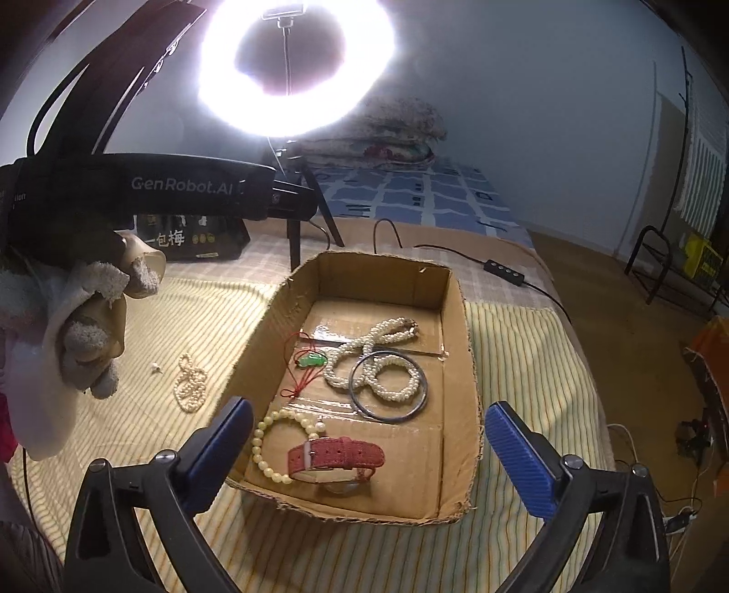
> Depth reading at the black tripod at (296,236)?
40.4 cm
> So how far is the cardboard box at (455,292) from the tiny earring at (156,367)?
34.9 cm
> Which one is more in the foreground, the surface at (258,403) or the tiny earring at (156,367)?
The surface at (258,403)
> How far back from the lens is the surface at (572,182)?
120.5 cm
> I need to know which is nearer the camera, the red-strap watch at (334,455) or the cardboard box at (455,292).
The red-strap watch
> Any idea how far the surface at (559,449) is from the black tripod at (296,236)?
43.1 cm
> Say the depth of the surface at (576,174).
116.4 cm
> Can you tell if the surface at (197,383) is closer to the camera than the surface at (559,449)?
No
